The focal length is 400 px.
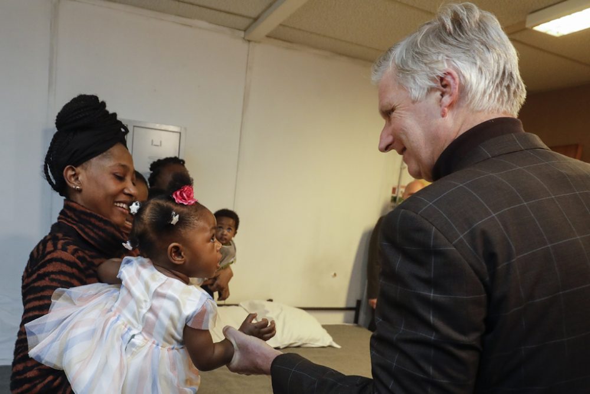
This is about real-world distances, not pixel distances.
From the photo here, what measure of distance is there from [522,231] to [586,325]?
0.70ft

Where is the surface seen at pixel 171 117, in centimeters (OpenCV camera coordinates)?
(-79, -51, 260)

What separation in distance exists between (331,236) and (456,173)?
2.45 metres

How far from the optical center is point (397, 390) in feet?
2.21

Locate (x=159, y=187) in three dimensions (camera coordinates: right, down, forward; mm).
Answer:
(-751, -52, 2244)

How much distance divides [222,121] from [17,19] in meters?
1.24

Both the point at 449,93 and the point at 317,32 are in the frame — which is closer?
the point at 449,93

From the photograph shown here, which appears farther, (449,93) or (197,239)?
(197,239)

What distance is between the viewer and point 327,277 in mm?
3186

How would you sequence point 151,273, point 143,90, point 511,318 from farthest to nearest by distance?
point 143,90 > point 151,273 > point 511,318

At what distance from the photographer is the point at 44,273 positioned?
40.9 inches

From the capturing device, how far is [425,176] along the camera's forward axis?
100 centimetres

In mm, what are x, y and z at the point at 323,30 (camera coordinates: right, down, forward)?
(179, -1063, 2586)

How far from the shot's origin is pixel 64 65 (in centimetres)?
234

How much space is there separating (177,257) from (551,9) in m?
2.13

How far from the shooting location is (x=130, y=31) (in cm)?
246

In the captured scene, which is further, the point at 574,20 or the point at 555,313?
the point at 574,20

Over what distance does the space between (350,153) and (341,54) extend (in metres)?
0.74

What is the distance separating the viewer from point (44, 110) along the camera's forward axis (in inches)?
91.7

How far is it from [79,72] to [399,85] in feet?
7.00

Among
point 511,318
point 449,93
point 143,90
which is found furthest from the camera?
point 143,90

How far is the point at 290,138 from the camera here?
9.66 feet

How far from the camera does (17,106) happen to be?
2.28 meters
